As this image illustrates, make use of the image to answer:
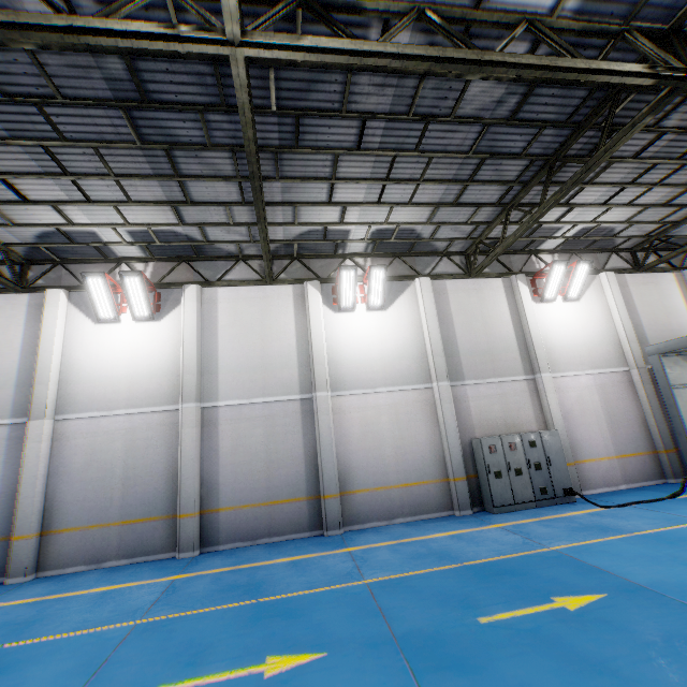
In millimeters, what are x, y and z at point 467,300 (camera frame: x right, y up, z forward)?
(4644, 1629, 12867)

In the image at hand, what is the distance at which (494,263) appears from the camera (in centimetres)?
1355

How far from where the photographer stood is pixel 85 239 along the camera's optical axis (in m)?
10.4

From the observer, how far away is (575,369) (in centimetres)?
1270

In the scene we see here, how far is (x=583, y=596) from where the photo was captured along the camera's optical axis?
5.22 m

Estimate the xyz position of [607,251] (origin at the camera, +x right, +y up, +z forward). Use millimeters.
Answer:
(11046, 3847, 14398)

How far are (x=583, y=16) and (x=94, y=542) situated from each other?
15722mm

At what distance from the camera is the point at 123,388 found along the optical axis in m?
10.4

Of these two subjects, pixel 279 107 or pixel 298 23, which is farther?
pixel 279 107

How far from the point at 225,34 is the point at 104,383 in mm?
9603

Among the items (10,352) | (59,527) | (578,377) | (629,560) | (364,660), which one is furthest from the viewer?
(578,377)

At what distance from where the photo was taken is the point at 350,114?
23.4 feet

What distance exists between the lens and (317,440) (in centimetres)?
1058

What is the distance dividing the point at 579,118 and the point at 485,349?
23.1 feet

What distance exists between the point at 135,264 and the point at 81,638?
9890 millimetres

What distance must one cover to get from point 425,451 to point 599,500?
17.8 ft

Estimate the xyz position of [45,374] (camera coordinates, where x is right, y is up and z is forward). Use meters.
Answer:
(-8.64, -0.89, 9.97)

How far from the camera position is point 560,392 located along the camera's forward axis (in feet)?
40.6

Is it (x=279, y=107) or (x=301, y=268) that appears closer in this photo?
(x=279, y=107)

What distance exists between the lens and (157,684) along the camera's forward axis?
4.24 meters

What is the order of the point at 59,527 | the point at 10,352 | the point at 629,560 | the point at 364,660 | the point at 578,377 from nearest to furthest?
the point at 364,660
the point at 629,560
the point at 59,527
the point at 10,352
the point at 578,377

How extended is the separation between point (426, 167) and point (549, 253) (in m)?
8.19

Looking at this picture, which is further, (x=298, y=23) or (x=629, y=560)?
(x=629, y=560)
